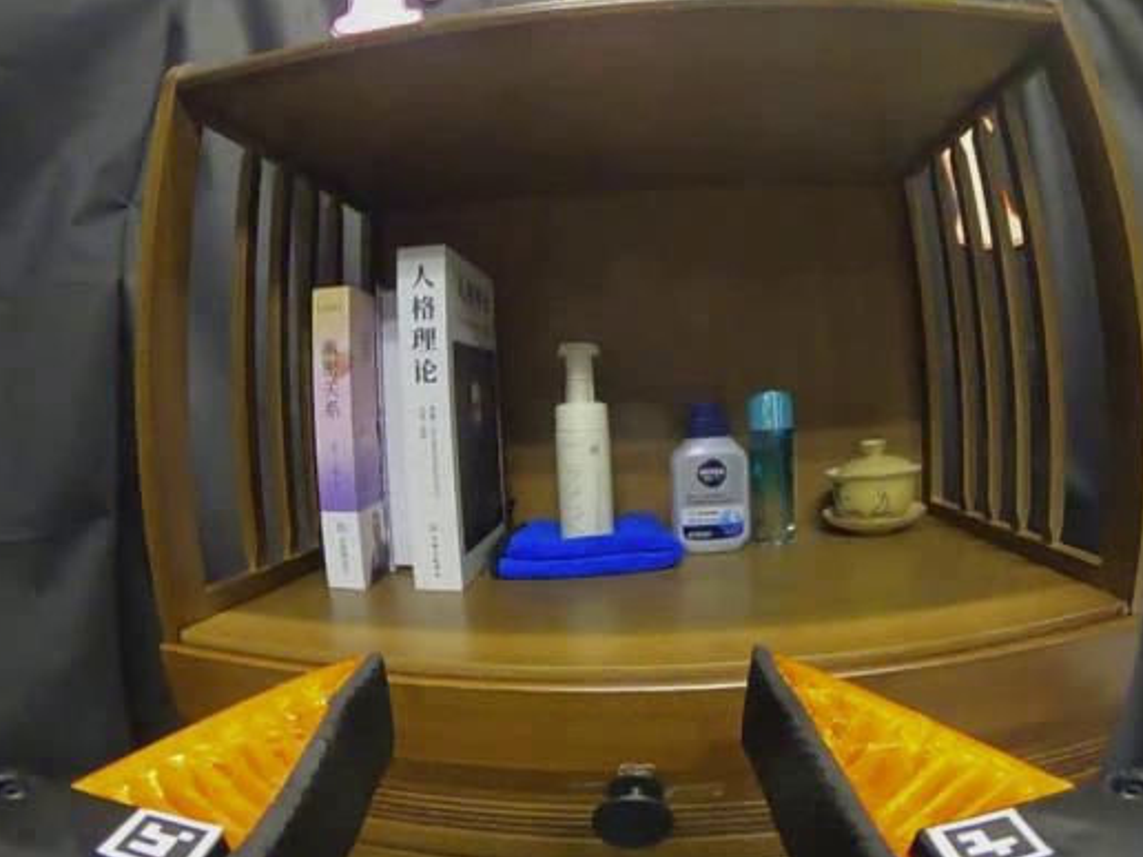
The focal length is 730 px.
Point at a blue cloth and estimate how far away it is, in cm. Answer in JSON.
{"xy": [541, 556], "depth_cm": 50.3}
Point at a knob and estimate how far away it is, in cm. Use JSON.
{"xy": [630, 818], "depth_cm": 26.8}
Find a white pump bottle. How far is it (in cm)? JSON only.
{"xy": [581, 419], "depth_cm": 57.2}
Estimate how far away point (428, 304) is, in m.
0.484
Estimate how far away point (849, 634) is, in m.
0.344
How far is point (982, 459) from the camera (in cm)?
52.2
